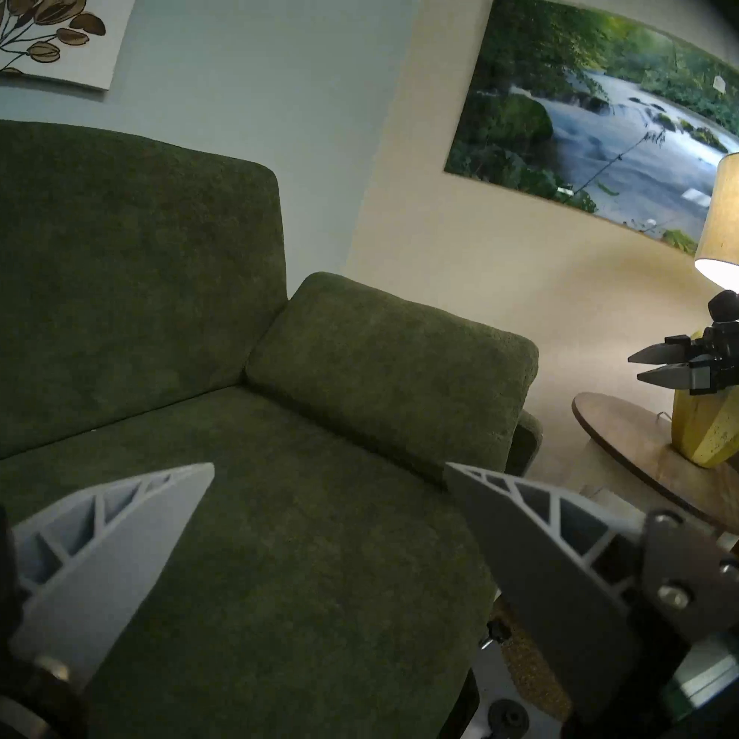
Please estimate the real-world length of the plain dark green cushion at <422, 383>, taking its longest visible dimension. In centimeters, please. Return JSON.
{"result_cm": 46.9}
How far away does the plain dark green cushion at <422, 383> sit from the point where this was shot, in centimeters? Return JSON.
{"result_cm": 56.0}
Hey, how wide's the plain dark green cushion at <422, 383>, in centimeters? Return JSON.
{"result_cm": 26.7}
